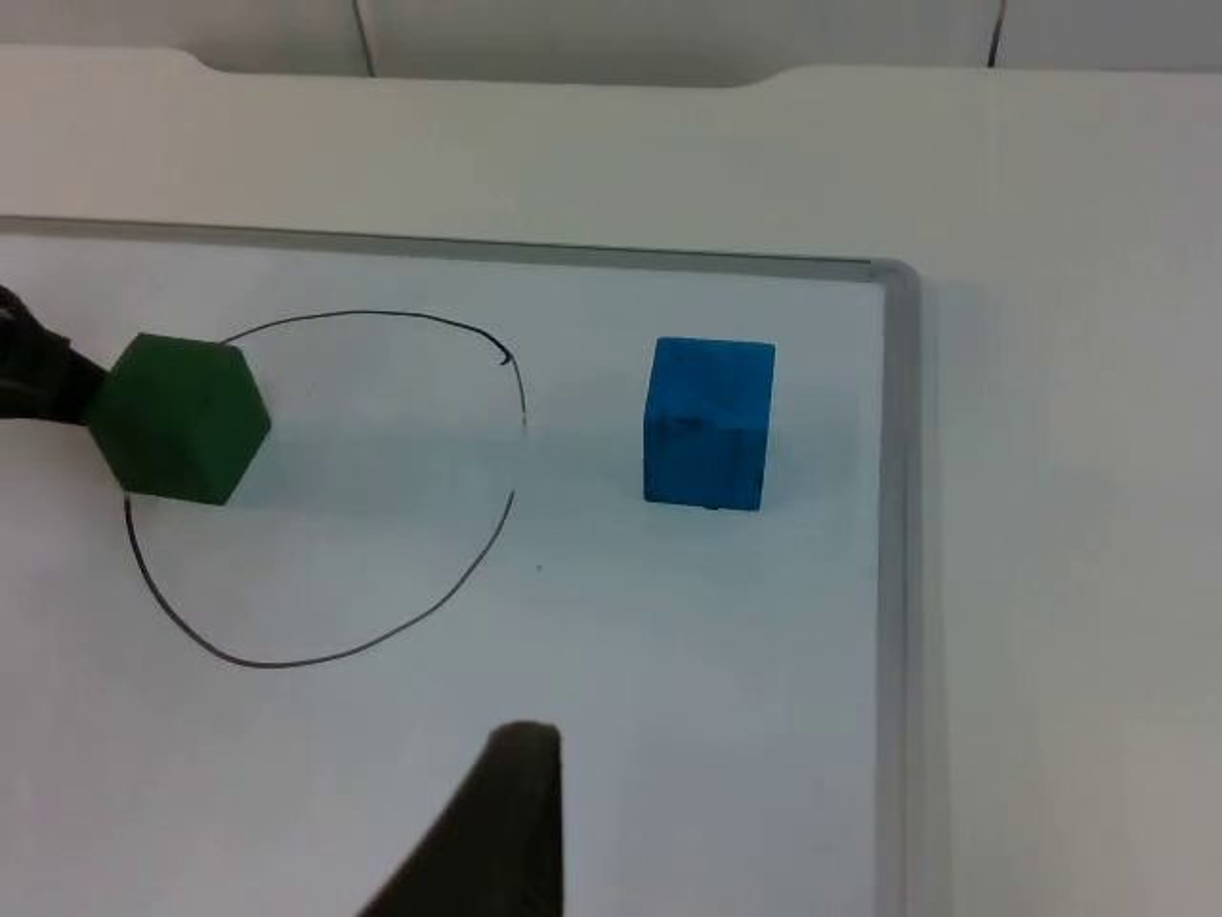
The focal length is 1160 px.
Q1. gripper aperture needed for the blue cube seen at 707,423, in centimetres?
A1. 4.7 cm

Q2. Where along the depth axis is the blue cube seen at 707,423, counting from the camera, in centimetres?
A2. 44.2 cm

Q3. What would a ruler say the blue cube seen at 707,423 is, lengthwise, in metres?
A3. 0.069 m

